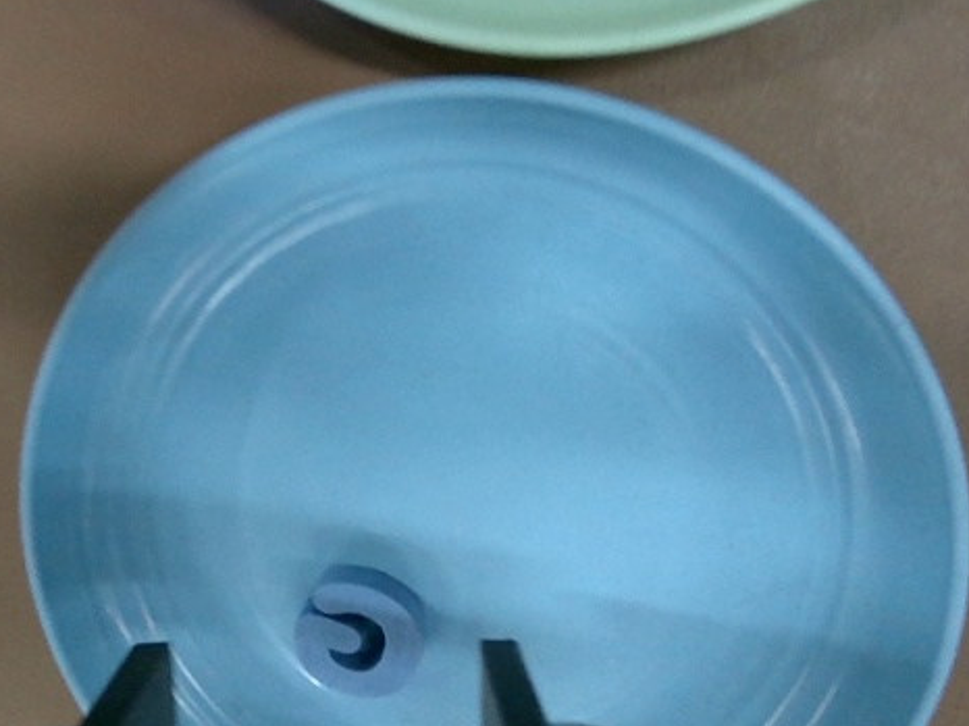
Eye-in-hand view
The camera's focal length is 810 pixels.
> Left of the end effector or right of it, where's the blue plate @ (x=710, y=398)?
right
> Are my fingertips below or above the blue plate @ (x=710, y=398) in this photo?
below
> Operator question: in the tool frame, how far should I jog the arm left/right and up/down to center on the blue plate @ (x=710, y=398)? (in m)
right: 0.085 m, up: 0.054 m
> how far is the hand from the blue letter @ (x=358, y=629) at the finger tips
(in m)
0.035 m
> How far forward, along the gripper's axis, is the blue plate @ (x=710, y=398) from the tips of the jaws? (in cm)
2.1 cm
